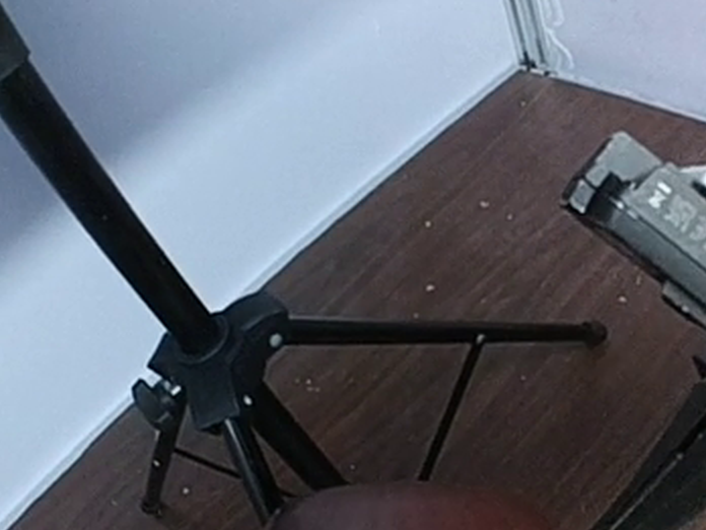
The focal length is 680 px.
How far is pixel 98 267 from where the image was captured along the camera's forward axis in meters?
0.617

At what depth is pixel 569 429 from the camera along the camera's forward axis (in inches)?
18.30

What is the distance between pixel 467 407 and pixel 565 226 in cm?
20.4

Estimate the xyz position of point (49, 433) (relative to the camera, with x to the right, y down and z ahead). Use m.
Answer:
(-0.311, 0.165, 0.635)

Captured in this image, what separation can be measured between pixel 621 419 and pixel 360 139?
0.426 m

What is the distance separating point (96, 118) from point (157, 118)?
5.8 cm

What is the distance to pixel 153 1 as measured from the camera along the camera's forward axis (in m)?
0.558

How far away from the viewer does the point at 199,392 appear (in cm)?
27.1

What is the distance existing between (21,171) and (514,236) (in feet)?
1.464

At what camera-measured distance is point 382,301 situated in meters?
0.624

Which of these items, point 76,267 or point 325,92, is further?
point 325,92

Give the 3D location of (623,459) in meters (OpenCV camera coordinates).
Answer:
(0.186, 0.134, 0.432)

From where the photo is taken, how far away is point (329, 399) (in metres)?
0.569

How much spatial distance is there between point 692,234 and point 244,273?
1.980ft

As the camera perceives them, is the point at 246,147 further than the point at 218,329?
Yes

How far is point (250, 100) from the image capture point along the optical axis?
2.140ft

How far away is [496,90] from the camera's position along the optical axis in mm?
805

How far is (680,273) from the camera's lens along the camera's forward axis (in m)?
0.151

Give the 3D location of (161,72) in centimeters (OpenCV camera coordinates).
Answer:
(-17.5, -17.4, 58.8)

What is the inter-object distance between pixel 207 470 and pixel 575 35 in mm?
656

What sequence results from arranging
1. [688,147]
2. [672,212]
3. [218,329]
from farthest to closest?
[688,147] > [218,329] > [672,212]

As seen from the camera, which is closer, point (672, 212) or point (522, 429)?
point (672, 212)

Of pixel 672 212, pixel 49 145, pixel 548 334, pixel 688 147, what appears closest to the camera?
pixel 672 212
